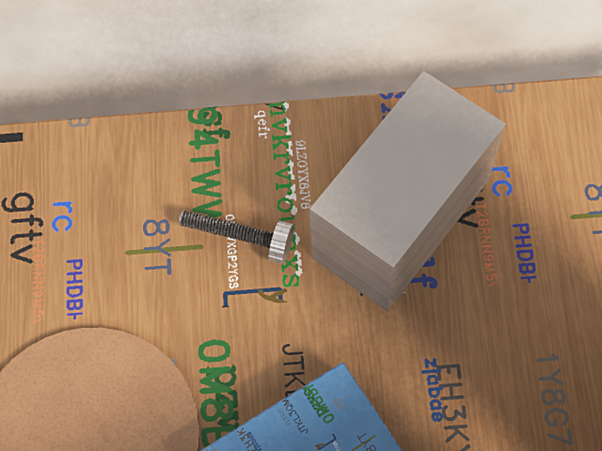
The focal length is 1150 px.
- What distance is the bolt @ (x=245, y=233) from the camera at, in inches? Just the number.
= 20.9
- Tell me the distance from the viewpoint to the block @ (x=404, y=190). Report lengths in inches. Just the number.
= 19.0
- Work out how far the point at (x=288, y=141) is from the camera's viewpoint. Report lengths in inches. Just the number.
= 22.0
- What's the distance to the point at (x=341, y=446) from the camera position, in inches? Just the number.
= 18.8
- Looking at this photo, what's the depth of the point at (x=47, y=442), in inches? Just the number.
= 19.9
